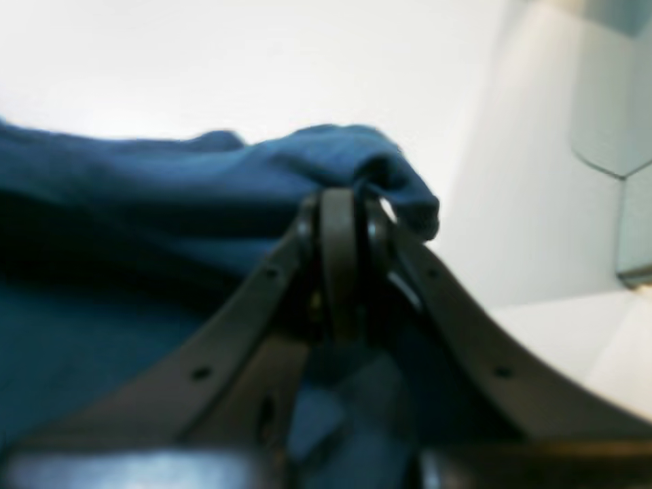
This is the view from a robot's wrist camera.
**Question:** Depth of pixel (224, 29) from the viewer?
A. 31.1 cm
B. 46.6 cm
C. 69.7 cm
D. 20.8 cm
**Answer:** A.

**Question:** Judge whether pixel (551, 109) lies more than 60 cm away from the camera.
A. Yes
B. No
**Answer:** B.

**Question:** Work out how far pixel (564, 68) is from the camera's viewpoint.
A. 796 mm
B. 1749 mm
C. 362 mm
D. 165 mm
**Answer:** C.

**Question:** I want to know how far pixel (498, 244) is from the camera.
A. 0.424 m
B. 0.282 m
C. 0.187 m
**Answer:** B.

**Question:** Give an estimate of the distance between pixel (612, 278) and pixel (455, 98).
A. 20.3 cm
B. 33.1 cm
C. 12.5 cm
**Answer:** A.

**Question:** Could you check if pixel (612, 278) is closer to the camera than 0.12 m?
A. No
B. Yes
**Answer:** A.

